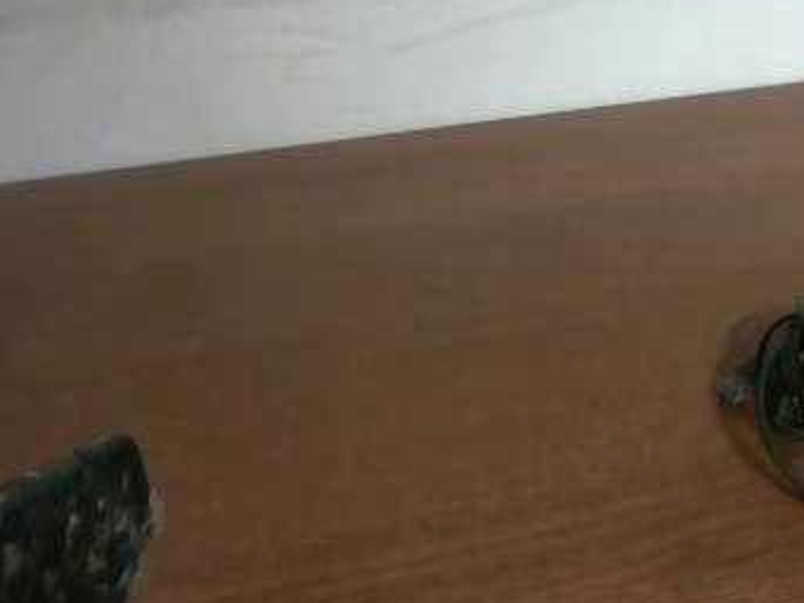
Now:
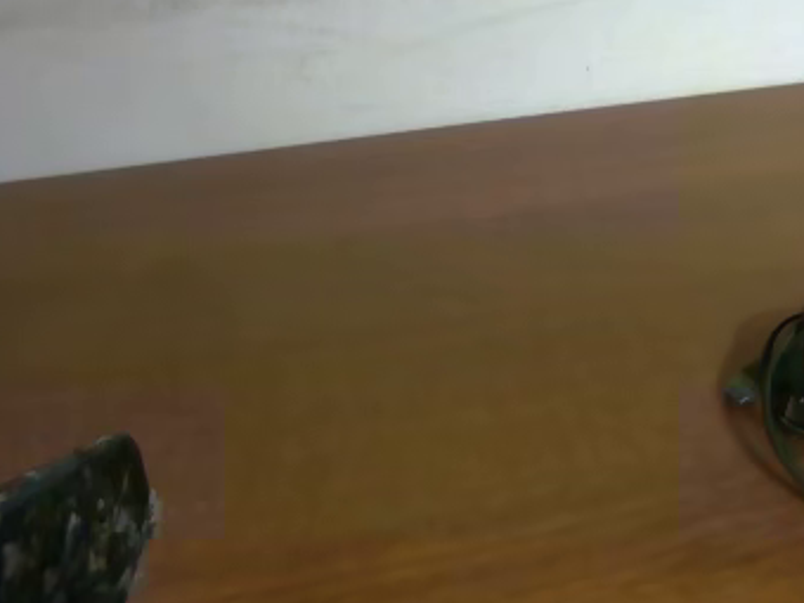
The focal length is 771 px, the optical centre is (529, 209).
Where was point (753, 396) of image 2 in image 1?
[746, 395]
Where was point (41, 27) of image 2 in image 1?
[34, 28]
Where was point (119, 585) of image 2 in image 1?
on the gripper
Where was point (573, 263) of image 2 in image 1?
[567, 264]
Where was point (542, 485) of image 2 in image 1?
[536, 486]
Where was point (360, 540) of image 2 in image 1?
[354, 541]
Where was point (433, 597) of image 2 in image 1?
[427, 598]
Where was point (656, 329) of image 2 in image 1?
[650, 329]
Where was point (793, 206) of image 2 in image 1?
[787, 206]
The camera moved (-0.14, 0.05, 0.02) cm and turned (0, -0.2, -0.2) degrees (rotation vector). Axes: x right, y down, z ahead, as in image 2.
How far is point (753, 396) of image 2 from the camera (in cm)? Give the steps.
In image 1: (746, 395)
Lens distortion: small
Corrected for the turn = (746, 395) rotated by (0, 0.2, 0.2) degrees = (748, 396)
Parallax in x = 748 - 753 = -5 px, too small to triangulate
Depth by eye ≈ 33.9 cm
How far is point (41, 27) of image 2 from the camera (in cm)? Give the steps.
In image 1: (34, 28)
Lens distortion: small
Corrected for the turn = (34, 28) rotated by (0, 0.2, 0.2) degrees = (38, 27)
Parallax in x = 38 - 41 = -3 px, too small to triangulate
Depth by eye ≈ 55.6 cm
